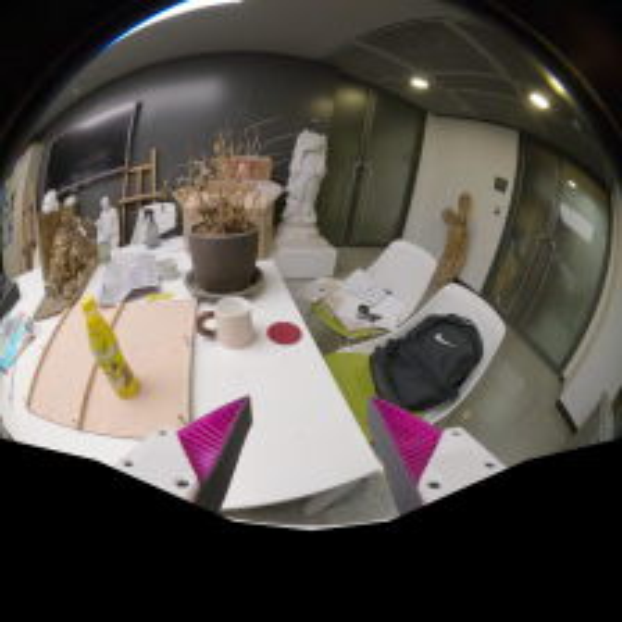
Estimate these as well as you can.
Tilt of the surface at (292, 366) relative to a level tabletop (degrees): 0 degrees
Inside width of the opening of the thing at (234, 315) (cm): 8 centimetres
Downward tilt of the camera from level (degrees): 34 degrees
